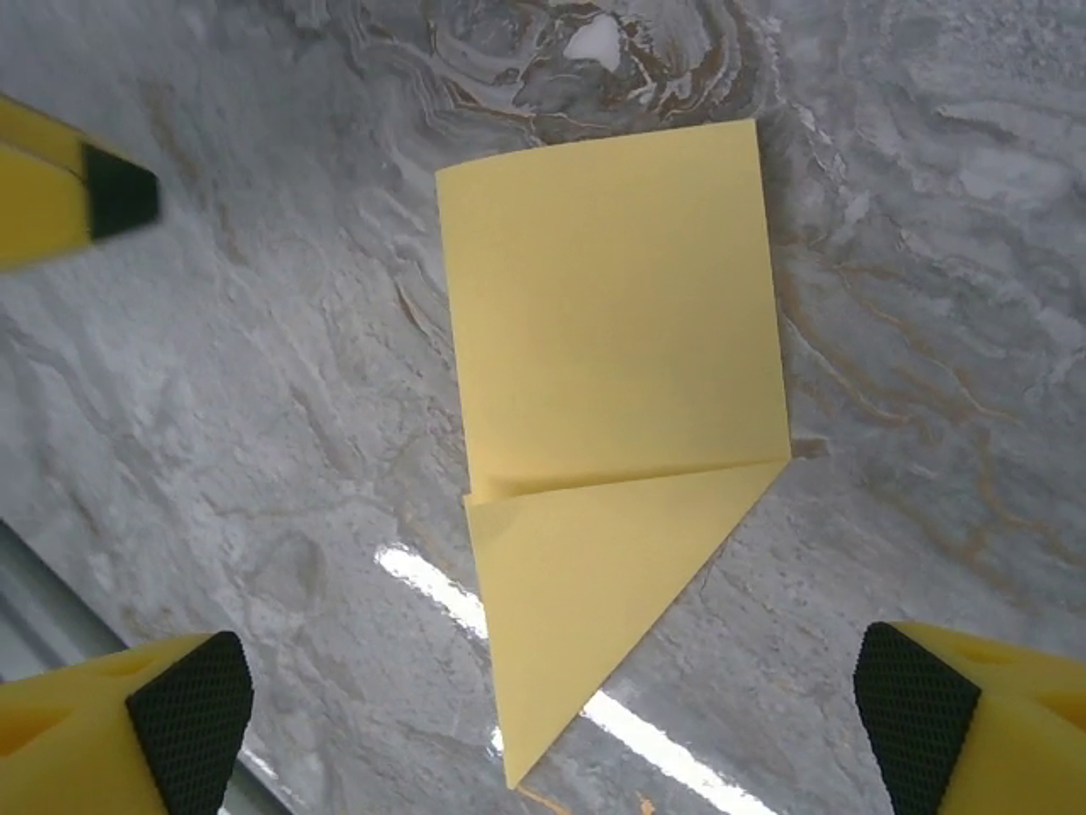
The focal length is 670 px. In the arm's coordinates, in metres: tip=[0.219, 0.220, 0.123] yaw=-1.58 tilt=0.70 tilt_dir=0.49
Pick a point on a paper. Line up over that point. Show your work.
Paper: pixel (608, 262)
Where the gripper would land: (691, 581)
Error right in the picture ≈ -0.016 m
Error up in the picture ≈ 0.093 m
Picture right, in the arm's axes = (cos(yaw), sin(yaw)) = (cos(-1.58), sin(-1.58)) = (-0.009, -1.000)
Picture up, in the arm's axes = (-sin(yaw), cos(yaw)) = (1.000, -0.009)
Move = error right * picture right + error up * picture up = -0.016 * (-0.009, -1.000) + 0.093 * (1.000, -0.009) = (0.093, 0.015) m
Goal = tip + move = (0.219, 0.220) + (0.093, 0.015) = (0.312, 0.235) m
Length of the move = sqrt(0.093^2 + 0.015^2) = 0.094 m
Lined up before moving (within 0.02 m)? 0.094 >= 0.02, so no
